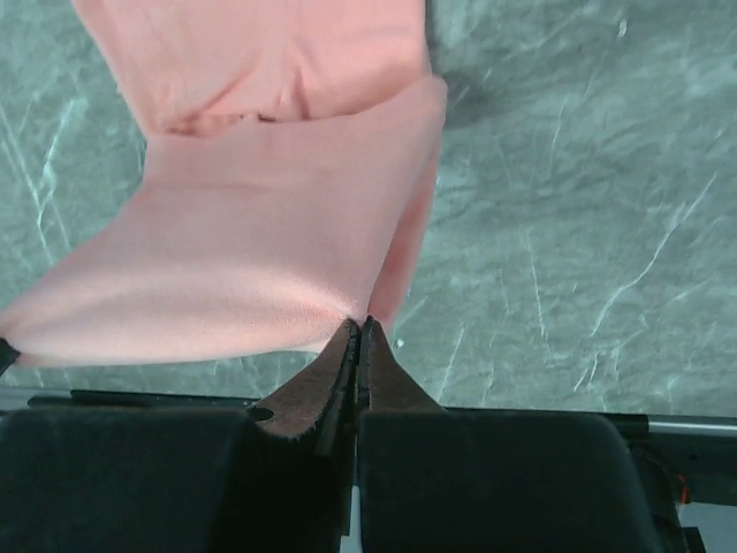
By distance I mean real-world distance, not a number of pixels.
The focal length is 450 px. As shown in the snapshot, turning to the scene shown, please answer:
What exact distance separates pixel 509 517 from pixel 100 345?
0.240 meters

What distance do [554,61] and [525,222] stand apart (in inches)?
3.91

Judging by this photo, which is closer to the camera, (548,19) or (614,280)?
(548,19)

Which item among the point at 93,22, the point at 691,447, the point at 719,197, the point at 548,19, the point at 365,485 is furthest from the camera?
the point at 691,447

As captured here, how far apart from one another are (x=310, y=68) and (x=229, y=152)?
0.242 ft

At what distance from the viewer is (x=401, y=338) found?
0.382m

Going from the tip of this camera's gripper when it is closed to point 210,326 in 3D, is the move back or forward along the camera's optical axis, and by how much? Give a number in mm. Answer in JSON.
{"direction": "forward", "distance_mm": 36}

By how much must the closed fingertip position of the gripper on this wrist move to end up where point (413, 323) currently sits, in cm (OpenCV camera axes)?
(3.5, 2.2, 22.1)

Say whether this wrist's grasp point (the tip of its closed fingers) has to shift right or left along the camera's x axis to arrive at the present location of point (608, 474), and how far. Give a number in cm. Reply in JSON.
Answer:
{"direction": "right", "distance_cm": 2.1}

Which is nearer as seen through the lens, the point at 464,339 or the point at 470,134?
the point at 470,134

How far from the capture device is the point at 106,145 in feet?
1.198

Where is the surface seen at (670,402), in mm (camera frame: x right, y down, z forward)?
(225, 98, 344)

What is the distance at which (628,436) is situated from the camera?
36.4 centimetres

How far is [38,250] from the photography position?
45.2 centimetres

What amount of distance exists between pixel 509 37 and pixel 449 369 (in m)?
0.252

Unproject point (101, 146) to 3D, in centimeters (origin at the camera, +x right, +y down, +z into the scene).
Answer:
(-22.5, -10.4, 36.7)

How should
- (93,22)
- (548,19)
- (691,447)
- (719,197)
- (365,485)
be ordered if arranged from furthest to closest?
(691,447) → (93,22) → (719,197) → (548,19) → (365,485)

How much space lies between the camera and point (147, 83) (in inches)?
12.29

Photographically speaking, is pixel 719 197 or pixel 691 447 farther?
pixel 691 447

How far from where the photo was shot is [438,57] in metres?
0.268

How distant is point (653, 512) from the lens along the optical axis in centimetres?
31.3

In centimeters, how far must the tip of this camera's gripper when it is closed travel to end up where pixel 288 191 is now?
12.4

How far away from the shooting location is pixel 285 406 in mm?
80

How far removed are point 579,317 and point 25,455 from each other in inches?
13.50

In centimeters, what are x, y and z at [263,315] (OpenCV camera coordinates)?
(-4.3, 1.5, 17.1)

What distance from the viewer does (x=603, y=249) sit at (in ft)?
0.980

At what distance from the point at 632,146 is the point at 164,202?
0.926 feet
